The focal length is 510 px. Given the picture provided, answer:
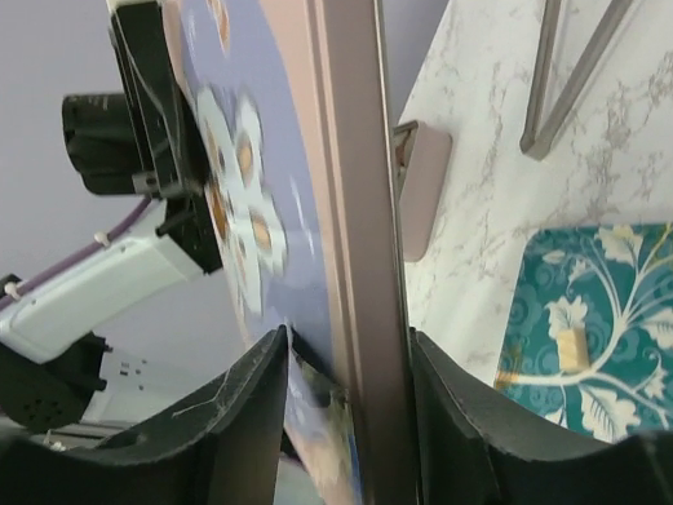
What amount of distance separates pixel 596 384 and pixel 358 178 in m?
0.374

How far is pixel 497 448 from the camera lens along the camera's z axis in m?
0.062

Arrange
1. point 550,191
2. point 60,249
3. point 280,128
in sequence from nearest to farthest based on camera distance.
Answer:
point 280,128 < point 550,191 < point 60,249

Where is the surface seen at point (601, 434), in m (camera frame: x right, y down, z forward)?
(0.207, 0.142, 0.381)

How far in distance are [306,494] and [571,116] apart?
0.621 meters

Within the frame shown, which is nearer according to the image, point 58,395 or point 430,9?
point 58,395

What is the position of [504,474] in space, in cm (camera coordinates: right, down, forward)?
(1.9, 2.5, 5.5)

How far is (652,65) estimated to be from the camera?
1.449 ft

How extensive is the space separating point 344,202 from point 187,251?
31.8 centimetres

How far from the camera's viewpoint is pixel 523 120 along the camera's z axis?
569 millimetres

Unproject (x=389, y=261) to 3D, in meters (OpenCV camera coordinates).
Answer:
(0.012, 0.002, 0.113)

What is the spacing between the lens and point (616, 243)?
0.417 meters

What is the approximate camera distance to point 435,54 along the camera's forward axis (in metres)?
0.783

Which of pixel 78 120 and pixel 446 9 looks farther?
pixel 446 9

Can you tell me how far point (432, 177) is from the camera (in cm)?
66.2

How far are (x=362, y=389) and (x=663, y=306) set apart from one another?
347 mm

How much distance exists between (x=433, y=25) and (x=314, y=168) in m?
0.858

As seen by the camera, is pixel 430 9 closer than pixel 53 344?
No

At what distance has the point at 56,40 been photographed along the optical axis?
0.691 meters

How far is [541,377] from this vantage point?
44.4 centimetres

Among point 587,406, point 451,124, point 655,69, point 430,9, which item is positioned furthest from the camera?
point 430,9

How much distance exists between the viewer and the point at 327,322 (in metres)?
0.126

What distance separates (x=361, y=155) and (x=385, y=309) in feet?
0.115
